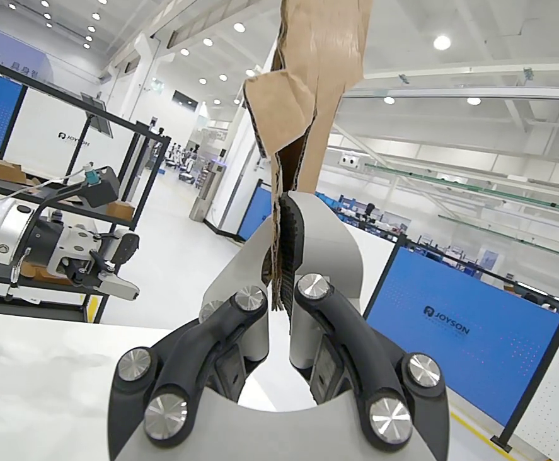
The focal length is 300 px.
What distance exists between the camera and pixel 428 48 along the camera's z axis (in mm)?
3653

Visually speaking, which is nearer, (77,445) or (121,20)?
(77,445)

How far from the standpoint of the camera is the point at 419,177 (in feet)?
16.41

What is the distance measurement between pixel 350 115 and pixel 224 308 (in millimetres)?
6168

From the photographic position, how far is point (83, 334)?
0.55 m

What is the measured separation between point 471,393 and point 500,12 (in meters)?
3.58

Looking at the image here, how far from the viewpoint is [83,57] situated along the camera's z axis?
5507 mm

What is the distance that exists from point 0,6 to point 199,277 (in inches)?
243.15

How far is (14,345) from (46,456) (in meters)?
0.21

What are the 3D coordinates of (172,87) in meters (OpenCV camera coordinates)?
(-1.998, -2.516, 5.318)

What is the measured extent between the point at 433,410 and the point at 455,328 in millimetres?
3018

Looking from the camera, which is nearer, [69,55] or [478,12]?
[478,12]

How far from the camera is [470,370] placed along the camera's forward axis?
242.5 cm

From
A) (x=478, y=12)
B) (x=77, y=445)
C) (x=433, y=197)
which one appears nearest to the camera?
(x=77, y=445)

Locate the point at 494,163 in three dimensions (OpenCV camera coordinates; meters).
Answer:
(3.237, -1.000, 4.371)

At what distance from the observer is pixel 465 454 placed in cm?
180.3

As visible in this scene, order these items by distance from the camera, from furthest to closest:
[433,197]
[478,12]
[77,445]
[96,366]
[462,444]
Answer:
[433,197] → [478,12] → [462,444] → [96,366] → [77,445]

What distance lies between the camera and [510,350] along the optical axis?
7.349 feet

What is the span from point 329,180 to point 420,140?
5.839 feet

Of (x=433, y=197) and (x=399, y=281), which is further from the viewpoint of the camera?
(x=433, y=197)

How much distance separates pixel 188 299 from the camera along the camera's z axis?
2.33 meters

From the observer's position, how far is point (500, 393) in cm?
223.8

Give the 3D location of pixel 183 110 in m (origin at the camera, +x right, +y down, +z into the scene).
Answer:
(-1.779, -2.070, 5.259)
